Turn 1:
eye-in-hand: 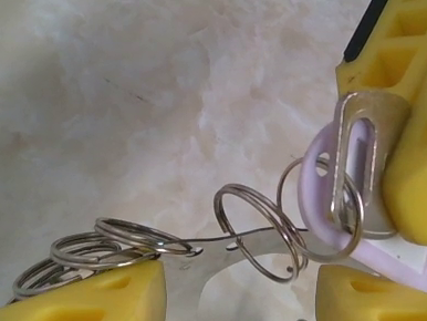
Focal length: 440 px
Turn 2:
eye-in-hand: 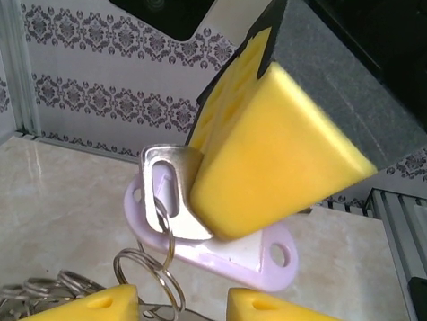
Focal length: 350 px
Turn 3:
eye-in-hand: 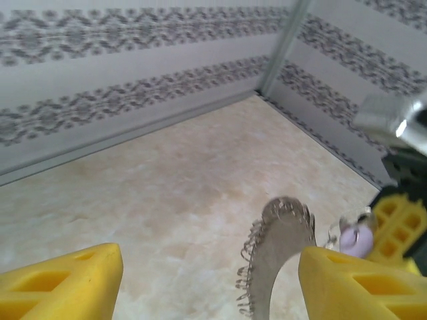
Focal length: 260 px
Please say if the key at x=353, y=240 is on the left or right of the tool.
right
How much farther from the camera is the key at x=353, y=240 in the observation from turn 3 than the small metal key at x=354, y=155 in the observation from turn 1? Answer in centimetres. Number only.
10.6
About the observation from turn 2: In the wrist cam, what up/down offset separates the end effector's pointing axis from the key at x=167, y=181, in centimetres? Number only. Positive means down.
-3.3
